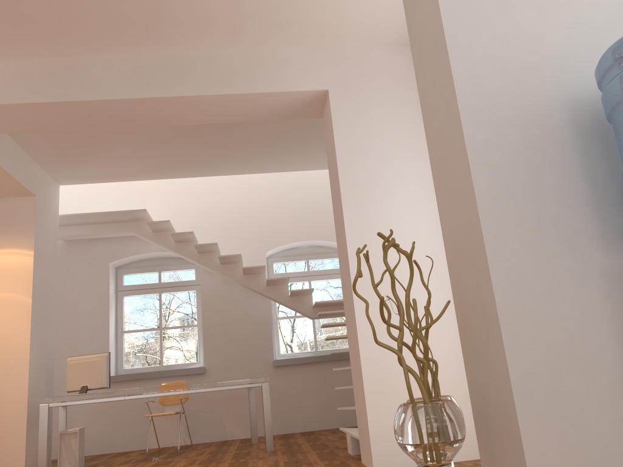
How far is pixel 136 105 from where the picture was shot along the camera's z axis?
4.49m

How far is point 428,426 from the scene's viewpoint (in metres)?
1.47

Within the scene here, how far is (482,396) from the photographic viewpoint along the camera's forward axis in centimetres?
176

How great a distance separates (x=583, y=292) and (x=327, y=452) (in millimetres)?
3956

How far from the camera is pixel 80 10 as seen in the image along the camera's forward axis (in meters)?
3.91

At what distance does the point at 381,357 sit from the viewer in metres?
3.96

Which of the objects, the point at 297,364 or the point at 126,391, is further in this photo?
the point at 297,364

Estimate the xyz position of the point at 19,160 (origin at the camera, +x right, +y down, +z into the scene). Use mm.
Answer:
(-3129, -778, 5774)

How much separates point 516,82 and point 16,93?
3977 millimetres

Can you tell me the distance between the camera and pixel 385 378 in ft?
12.9

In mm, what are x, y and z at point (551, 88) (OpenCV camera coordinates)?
(815, -493, 1833)

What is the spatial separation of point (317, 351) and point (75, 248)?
3.90 meters

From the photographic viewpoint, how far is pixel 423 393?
1.58 m

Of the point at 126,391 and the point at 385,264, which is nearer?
the point at 385,264

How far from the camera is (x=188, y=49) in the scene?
14.7ft

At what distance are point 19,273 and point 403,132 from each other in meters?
4.39

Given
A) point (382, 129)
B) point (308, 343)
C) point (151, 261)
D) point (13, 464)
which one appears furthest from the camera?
point (308, 343)

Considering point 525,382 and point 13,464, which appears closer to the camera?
point 525,382

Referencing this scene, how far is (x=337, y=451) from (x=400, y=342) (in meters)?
3.80

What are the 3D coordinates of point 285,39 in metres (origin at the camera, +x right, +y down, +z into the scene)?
(-0.21, -1.61, 4.48)

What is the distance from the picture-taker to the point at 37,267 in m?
6.05

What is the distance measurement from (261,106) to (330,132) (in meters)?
0.66

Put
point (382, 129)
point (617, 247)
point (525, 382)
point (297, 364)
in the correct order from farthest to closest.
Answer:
point (297, 364) → point (382, 129) → point (617, 247) → point (525, 382)
